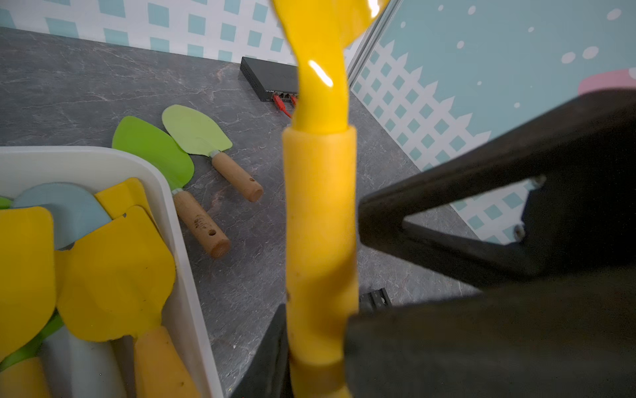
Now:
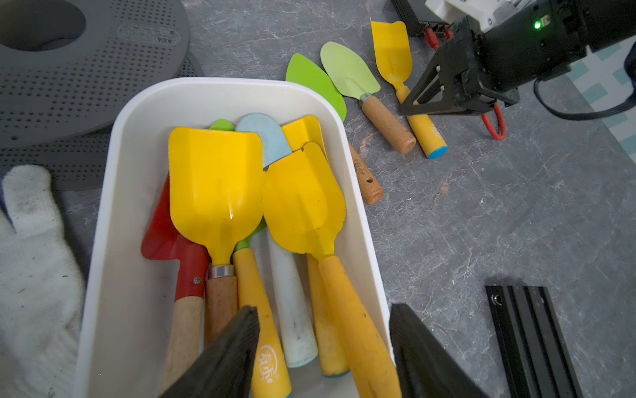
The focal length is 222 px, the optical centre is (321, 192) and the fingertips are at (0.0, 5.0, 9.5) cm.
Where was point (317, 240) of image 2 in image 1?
[140, 315]
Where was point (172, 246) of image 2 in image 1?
out of view
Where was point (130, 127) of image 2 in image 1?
out of view
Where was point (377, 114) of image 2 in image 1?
[225, 169]
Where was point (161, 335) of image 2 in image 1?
out of view
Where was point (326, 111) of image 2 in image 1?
[148, 172]
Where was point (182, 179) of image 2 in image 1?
out of view
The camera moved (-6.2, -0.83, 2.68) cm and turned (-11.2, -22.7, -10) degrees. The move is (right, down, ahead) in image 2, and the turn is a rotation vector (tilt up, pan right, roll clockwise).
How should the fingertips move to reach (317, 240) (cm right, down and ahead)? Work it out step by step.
Match in image 1: (140, 315)
Lens distortion: small
With the camera's turn undone = (140, 315) rotated by (11.2, 22.7, 10) degrees = (252, 228)
Disparity in x = 252 - 317 = -65 px
Pixels from centre = 252 - 321 = -69 px
Depth = (focal length · move right - pixels from centre · move ahead) / disparity = (222 · (-6.2) - (-69) · 2.68) / (-65) = (-1376.4 - (-184.92)) / (-65) = -1191.48 / (-65) = 18.3 cm
Right of the camera ≈ -0.3 cm
Down from the camera ≈ 3.7 cm
Offset = (right, down, depth) - fingertips = (-0.3, 3.7, 18.3) - (0.0, 5.0, 9.5) = (-0.3, -1.3, 8.8) cm
Would the fingertips close on that exact spot? no
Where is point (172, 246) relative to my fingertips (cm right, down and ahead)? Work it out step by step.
Match in image 1: out of view, so can't triangulate
Depth by eye ≈ 16.5 cm
Right of the camera ≈ -11.1 cm
Down from the camera ≈ 3.8 cm
Offset = (right, down, depth) - fingertips = (-11.1, 3.8, 16.5) - (0.0, 5.0, 9.5) = (-11.1, -1.2, 7.0) cm
Would the fingertips close on that exact spot? no
